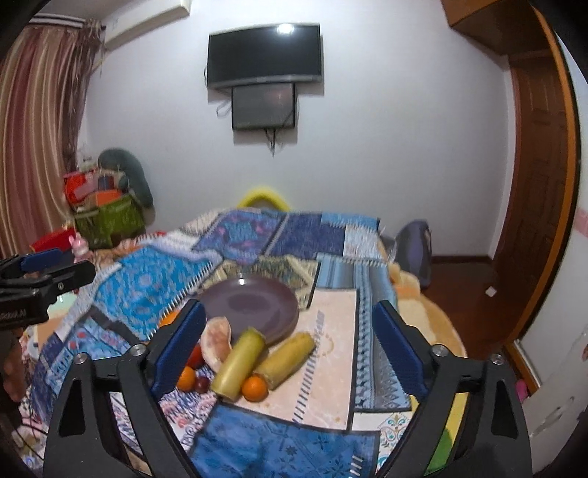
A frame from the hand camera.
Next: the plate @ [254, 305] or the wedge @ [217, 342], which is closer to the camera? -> The wedge, it seems.
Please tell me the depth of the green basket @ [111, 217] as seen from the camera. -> I'd say 120.9 cm.
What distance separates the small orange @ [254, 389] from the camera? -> 23.9 cm, roughly.
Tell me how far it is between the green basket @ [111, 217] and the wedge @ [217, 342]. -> Around 146.6 cm, point to point.
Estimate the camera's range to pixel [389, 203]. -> 145.0 cm.
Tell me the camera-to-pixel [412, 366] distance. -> 6.8 cm from the camera.
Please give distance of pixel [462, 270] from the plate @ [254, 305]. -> About 191.6 cm.
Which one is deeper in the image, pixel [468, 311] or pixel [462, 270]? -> Pixel [462, 270] is the farther one.
